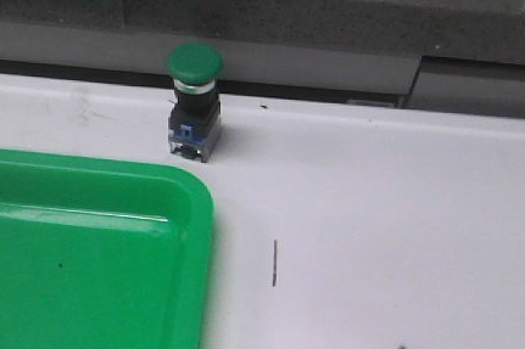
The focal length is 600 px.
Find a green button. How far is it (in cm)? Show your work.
Position in the image: (194, 63)
Edges: (167, 63), (222, 63)
Apparent size = 222 − 167 = 55 px
Physical size ≈ 3.6 cm
Depth = focal length × physical size ÷ apparent size = 600 × 3.6 ÷ 55 = 39.3 cm
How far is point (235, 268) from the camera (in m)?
0.388
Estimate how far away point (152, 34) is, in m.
0.457
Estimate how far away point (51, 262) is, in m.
0.384
